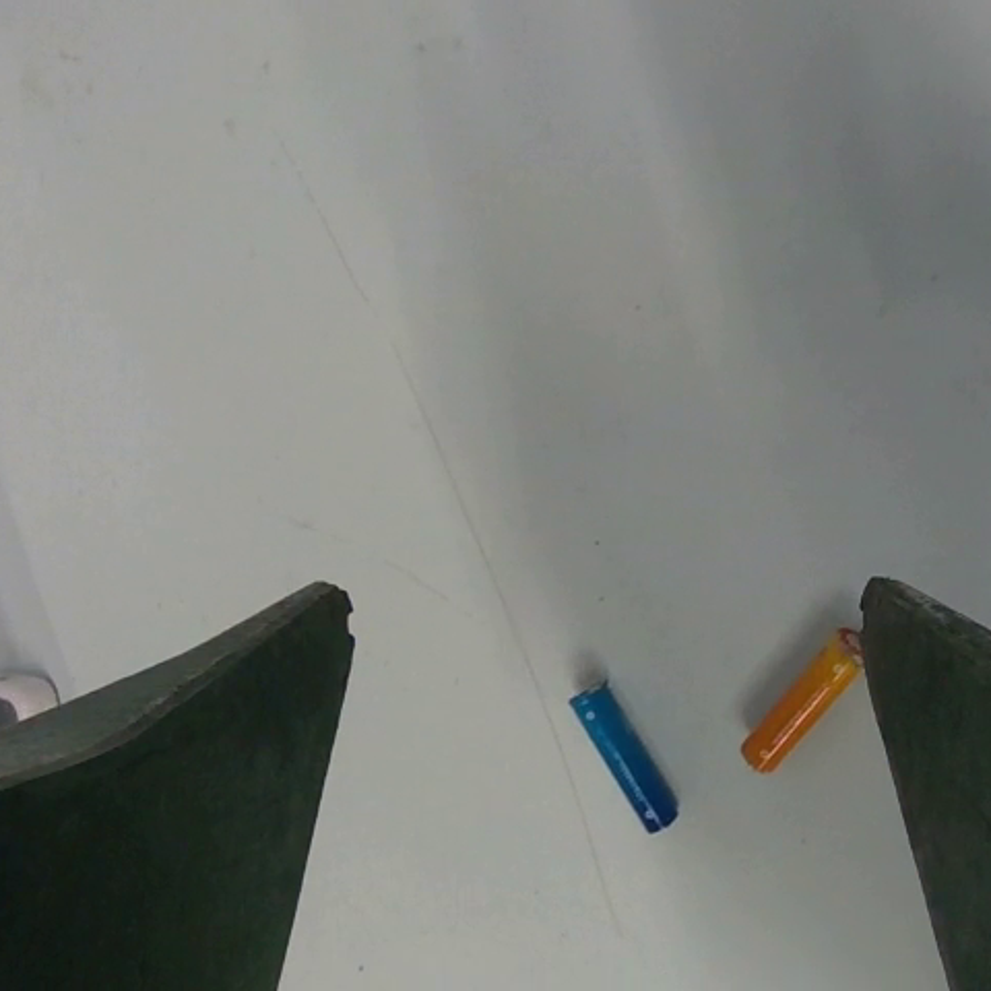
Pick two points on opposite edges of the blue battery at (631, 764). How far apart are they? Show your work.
Actual span ≈ 4.2 cm
Opposite edges: (586, 690), (667, 824)
Span in pixels = √((667 - 586)² + (824 - 690)²) = 157 px
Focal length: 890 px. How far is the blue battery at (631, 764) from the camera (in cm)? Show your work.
Depth = focal length · actual span / span in pixels = 890 · 4.2 / 157 = 23.8 cm
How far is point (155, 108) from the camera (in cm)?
29.0
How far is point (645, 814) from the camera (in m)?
0.24
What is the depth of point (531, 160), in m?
0.23
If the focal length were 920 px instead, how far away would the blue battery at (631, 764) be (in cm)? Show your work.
Depth = focal length · actual span / span in pixels = 920 · 4.2 / 157 = 24.6 cm
